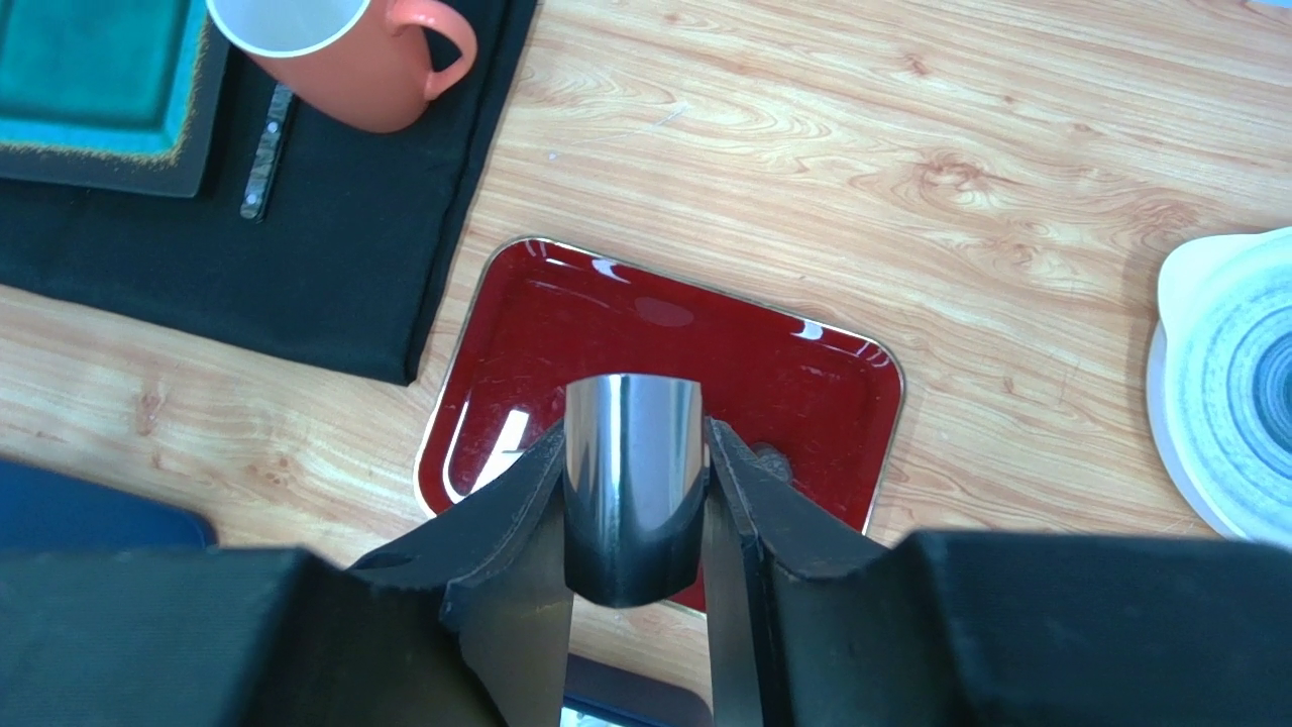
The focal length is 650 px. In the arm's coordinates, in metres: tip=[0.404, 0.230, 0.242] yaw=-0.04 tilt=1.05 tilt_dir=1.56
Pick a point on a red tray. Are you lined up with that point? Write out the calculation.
Red tray: at (576, 316)
Going straight down, the gripper lands at: (634, 435)
Gap right in the image ≈ -0.045 m
Gap up in the image ≈ 0.080 m
Image right, in the arm's axes = (cos(yaw), sin(yaw)) = (cos(-0.04), sin(-0.04)) = (0.999, -0.040)
Image up, in the arm's axes = (-sin(yaw), cos(yaw)) = (0.040, 0.999)
Move = gap right · image right + gap up · image up = -0.045 · (0.999, -0.040) + 0.080 · (0.040, 0.999) = (-0.042, 0.082) m
Target = tip + move = (0.404, 0.230) + (-0.042, 0.082) = (0.362, 0.312) m
Distance to move = √((-0.042)² + 0.082²) = 0.092 m
Lined up (within 0.02 m)? 0.092 ≥ 0.02, so no
